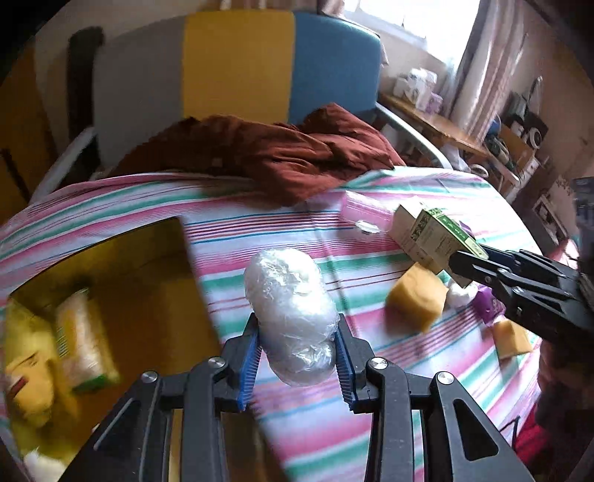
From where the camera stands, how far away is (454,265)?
0.475ft

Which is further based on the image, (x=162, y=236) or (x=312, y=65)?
(x=312, y=65)

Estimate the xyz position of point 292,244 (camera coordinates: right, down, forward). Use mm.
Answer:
(-3, -15, 250)

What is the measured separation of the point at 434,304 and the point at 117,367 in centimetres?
31.1

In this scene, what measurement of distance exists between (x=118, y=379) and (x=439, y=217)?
315mm

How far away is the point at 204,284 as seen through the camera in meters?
0.207

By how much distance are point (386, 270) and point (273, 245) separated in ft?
0.439

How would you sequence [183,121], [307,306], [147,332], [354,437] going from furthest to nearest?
1. [183,121]
2. [147,332]
3. [354,437]
4. [307,306]

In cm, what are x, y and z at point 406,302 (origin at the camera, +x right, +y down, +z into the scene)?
(11.0, 4.3, 20.5)

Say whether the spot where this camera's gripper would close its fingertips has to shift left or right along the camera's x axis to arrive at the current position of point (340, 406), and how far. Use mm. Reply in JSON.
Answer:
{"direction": "right", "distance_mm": 38}

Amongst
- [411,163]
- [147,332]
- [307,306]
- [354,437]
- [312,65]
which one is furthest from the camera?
[411,163]

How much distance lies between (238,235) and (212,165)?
12.1 cm

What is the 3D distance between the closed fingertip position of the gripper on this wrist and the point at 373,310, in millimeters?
120

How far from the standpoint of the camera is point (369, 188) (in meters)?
0.344

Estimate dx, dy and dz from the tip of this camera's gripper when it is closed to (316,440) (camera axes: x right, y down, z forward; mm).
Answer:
(16, 110, 8)

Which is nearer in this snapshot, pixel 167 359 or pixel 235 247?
pixel 167 359

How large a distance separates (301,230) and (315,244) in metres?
0.025

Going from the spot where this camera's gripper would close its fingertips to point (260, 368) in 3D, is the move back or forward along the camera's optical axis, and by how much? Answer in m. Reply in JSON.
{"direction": "forward", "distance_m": 0.040}

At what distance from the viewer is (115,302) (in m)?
0.178

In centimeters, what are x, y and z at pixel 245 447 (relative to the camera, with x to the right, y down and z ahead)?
(-4.0, 15.0, 13.1)

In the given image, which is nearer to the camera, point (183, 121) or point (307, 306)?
point (307, 306)

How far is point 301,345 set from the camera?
3.77 inches

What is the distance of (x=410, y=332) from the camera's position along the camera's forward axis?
210 millimetres

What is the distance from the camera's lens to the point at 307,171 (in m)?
0.292

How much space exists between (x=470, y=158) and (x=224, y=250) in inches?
53.54

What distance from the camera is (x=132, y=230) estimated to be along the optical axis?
168 mm

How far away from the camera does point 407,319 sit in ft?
0.706
